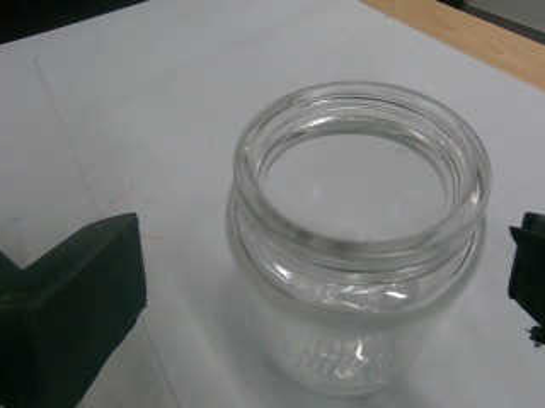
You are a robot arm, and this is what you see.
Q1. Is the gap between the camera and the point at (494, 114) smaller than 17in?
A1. yes

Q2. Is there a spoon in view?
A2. No, there is no spoon in view.

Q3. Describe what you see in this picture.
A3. An open, empty clear glass jar stands on a white surface between two dark gripper fingers, with a strip of light wood in the top right corner.

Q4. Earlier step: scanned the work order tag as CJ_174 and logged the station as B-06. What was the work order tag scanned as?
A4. The work order tag was scanned as CJ_174.

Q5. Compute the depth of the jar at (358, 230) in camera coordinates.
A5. The depth is 7.8in.

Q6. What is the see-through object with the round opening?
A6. A glass jar

